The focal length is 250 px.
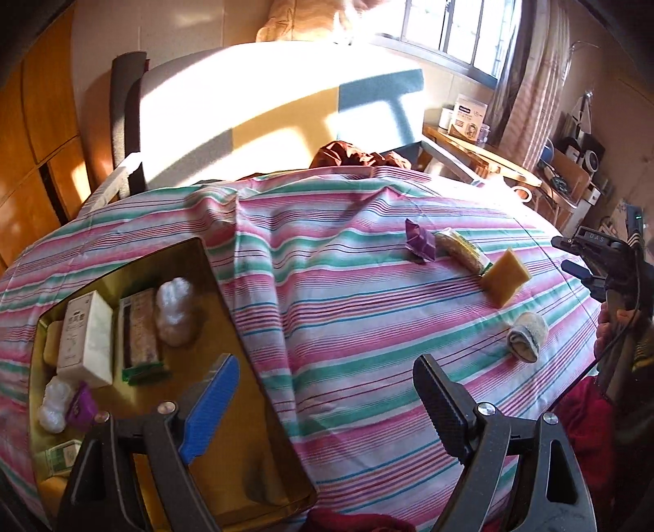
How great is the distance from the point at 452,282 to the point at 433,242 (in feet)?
0.213

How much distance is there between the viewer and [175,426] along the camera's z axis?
0.061m

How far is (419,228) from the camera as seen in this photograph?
33.6cm

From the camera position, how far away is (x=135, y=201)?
14.09 inches

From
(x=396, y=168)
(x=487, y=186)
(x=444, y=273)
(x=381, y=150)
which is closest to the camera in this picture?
(x=444, y=273)

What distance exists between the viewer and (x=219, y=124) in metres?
0.692

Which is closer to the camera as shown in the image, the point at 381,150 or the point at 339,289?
the point at 339,289

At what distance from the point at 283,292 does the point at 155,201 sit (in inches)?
13.14

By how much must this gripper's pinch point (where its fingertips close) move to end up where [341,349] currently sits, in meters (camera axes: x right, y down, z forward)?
(0.017, 0.027, 0.110)

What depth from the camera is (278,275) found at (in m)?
0.299

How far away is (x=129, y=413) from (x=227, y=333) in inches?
5.55

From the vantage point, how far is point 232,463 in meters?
0.161

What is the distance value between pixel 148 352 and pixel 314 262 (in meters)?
0.214

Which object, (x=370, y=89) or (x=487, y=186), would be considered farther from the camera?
(x=370, y=89)

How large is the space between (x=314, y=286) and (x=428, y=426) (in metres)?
0.191

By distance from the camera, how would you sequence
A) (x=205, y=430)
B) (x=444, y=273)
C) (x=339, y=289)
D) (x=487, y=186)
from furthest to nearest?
(x=487, y=186) → (x=444, y=273) → (x=339, y=289) → (x=205, y=430)

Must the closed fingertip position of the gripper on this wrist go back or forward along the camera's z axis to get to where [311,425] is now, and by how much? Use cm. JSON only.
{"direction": "forward", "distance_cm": 6.0}

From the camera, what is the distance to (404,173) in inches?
18.89

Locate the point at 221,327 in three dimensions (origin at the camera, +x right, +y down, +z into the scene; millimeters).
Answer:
(-108, 43, 243)

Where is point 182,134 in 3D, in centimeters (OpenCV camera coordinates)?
(-51.4, -54.7, 67.8)

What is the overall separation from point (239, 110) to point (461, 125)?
101.1 cm

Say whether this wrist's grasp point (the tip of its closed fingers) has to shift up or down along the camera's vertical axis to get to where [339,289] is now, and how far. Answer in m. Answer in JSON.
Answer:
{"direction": "up", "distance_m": 0.031}

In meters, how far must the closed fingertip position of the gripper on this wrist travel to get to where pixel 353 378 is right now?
0.106

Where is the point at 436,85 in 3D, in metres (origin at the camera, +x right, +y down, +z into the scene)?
(0.599, -1.080, 0.928)

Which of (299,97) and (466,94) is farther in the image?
(466,94)

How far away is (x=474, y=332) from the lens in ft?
0.893

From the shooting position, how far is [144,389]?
0.187 metres
